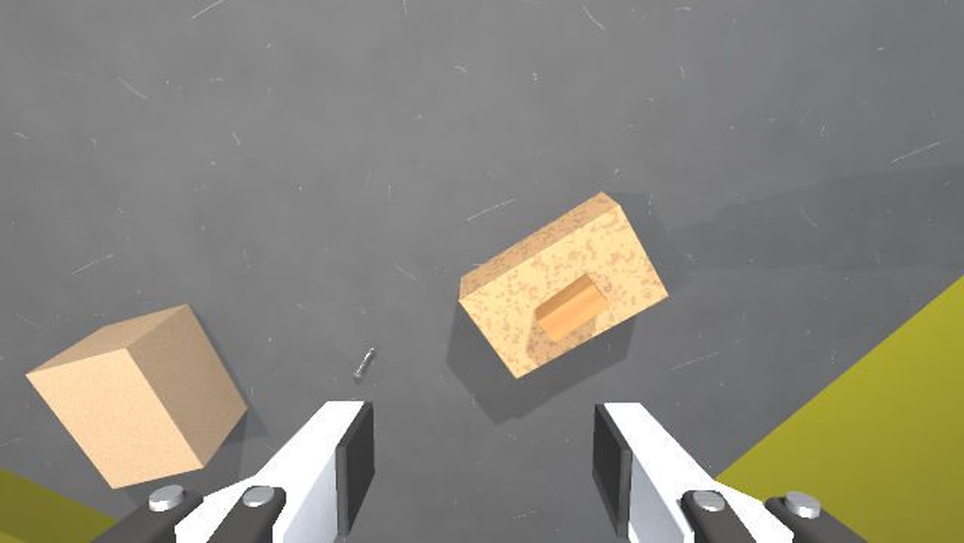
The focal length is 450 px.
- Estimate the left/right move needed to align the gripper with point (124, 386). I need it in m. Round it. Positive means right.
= -0.25
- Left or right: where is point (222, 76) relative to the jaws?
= left
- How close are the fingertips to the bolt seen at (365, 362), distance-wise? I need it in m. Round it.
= 0.28
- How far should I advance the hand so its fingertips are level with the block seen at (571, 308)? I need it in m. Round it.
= 0.18
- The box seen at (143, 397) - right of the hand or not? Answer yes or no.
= no
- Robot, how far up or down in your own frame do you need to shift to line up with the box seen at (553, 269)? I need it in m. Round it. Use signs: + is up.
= +0.02
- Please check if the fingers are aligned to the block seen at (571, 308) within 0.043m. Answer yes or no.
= no
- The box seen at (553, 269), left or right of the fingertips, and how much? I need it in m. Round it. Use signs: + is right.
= +0.05
